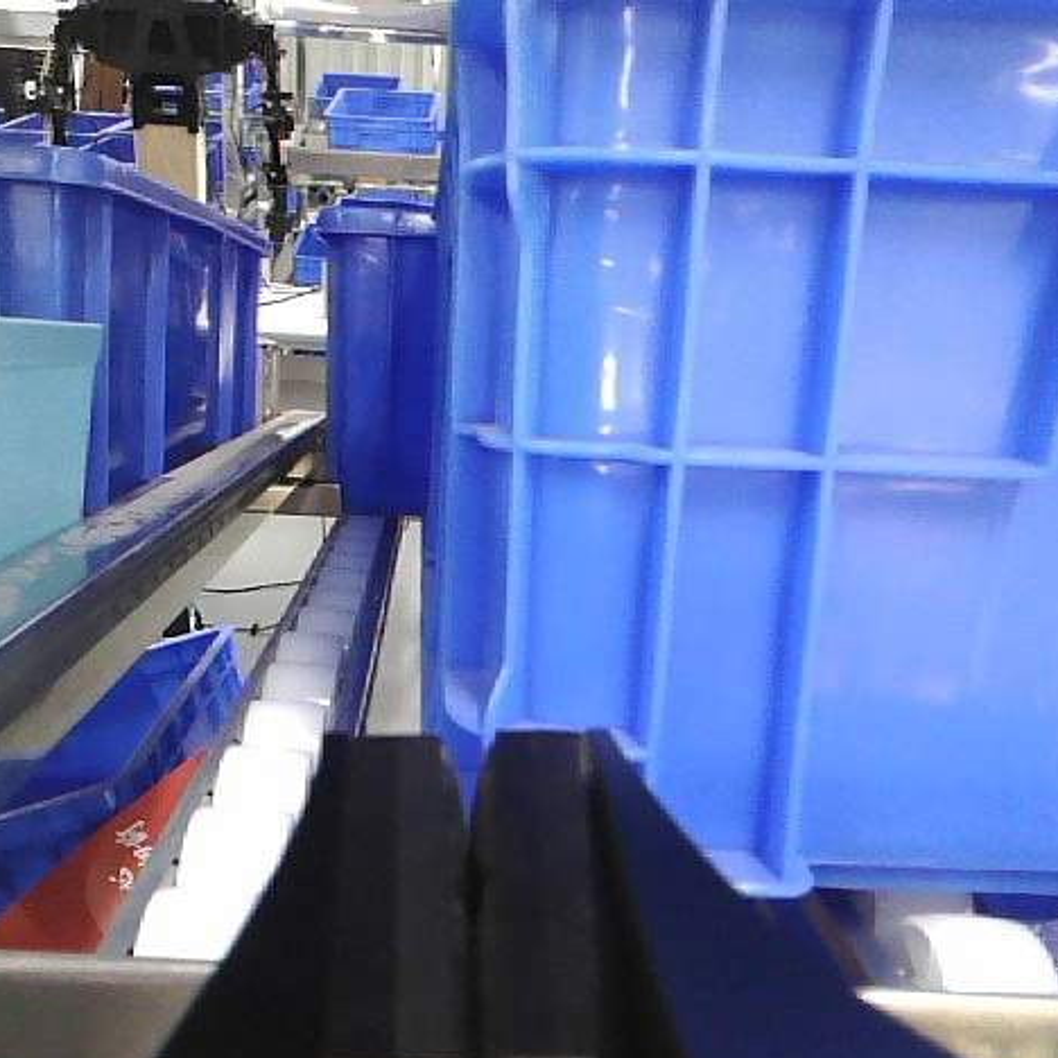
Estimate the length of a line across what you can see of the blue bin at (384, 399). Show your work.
Actual span ≈ 18.9 cm
Opposite edges: (377, 207), (389, 514)
Apparent span = √((389 - 377)² + (514 - 207)²) = 307 px
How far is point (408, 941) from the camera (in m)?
0.079
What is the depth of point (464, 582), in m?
0.253
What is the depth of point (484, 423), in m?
0.236
